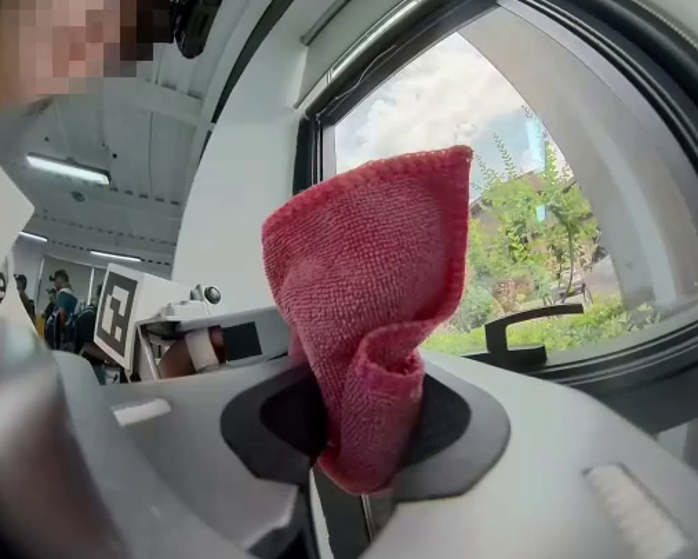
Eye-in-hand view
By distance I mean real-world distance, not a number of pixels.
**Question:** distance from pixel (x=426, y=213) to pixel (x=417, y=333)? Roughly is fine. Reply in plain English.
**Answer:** That's roughly 0.04m.

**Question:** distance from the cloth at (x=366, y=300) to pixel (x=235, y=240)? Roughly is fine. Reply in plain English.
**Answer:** That's roughly 0.45m.

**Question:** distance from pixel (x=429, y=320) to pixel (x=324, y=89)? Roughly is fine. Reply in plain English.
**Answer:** That's roughly 0.75m.

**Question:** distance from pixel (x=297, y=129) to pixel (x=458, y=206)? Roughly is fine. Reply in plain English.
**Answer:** That's roughly 0.72m.

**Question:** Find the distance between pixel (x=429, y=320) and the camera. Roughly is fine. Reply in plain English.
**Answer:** Maybe 0.07m.

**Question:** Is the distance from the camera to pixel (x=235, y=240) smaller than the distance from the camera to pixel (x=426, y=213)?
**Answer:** no

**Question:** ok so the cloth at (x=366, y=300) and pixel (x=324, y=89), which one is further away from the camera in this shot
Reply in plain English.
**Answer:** Probably pixel (x=324, y=89).

